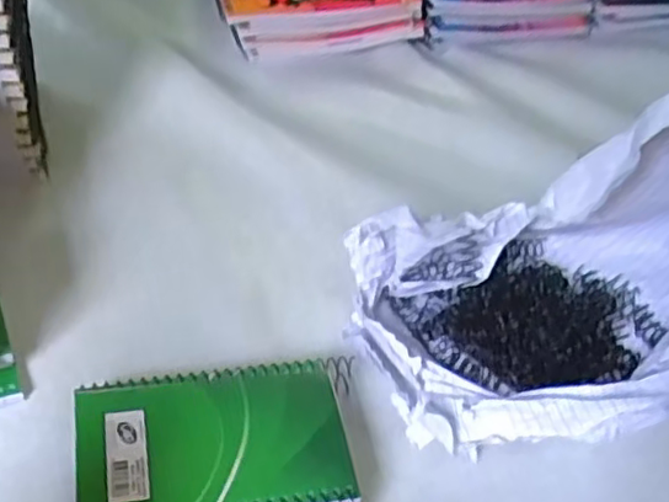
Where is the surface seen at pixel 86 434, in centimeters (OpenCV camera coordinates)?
(-11.9, 8.8, 36.0)

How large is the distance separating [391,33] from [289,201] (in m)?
0.216

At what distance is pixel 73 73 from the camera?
62.6 cm

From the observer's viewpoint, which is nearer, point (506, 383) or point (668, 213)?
point (506, 383)

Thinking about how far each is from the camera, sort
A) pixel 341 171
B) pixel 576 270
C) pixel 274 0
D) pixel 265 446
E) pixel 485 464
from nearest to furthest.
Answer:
1. pixel 265 446
2. pixel 485 464
3. pixel 576 270
4. pixel 341 171
5. pixel 274 0

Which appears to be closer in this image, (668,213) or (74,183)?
(668,213)

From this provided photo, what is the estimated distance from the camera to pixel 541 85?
0.727 metres

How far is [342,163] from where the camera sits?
59.1 centimetres

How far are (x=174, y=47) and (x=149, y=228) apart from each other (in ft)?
0.712

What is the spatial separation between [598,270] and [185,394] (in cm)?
27.9

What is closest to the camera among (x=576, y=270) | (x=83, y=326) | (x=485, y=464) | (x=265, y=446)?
(x=265, y=446)

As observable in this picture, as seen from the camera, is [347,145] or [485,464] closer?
[485,464]

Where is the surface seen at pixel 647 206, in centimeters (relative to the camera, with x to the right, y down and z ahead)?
(18.7, -2.5, 47.6)

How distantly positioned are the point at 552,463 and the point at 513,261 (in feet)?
0.472

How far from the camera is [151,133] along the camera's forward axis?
589mm

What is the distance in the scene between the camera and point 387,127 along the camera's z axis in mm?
632

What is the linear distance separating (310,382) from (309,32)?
358mm

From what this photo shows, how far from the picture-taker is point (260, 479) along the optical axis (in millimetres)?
353

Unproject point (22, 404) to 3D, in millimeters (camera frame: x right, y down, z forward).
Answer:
(-168, 82, 403)

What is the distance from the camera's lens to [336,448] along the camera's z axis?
0.370 meters

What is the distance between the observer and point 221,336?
0.459 m

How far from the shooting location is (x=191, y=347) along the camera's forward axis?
45.0 centimetres

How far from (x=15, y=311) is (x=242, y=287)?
0.446ft
